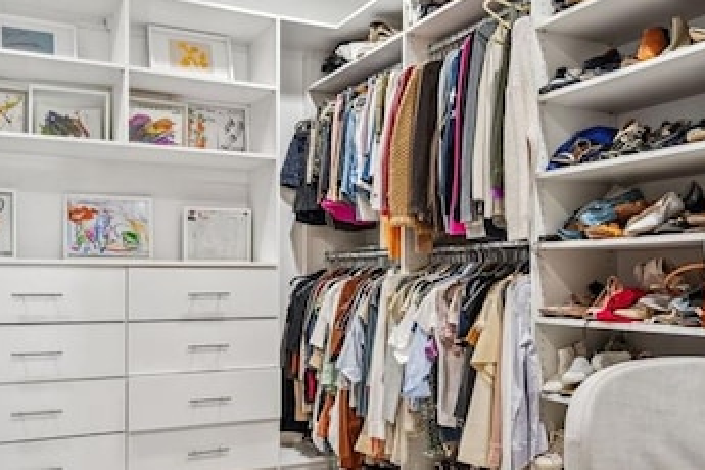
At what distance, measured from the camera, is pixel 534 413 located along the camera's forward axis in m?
2.43

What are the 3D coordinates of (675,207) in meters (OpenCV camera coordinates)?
(0.95, -0.08, 2.20)

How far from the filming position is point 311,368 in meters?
3.44

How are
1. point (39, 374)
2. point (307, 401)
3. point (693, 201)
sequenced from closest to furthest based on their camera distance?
point (693, 201), point (39, 374), point (307, 401)

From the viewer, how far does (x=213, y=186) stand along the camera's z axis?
148 inches

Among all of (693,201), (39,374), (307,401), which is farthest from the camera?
(307,401)

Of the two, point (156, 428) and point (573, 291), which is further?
point (156, 428)

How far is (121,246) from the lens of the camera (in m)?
3.44

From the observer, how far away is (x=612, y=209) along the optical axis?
241 centimetres

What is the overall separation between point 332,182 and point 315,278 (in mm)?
572

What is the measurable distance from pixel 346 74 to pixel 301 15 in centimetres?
64

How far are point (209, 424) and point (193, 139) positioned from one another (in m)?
1.46

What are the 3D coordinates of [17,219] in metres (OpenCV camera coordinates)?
(-1.59, -0.07, 3.21)

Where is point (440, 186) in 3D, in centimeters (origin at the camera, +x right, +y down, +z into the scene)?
(33, -18, 277)

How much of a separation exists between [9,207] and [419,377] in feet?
6.64

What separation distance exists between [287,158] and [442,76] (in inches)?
44.0

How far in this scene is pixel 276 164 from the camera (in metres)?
3.65

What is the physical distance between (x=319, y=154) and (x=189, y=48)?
2.92ft

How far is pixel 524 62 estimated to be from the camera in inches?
101

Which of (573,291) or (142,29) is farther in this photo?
(142,29)

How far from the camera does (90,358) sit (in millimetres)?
2976

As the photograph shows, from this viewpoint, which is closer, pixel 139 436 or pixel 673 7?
pixel 673 7

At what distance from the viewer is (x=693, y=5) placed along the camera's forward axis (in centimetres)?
240
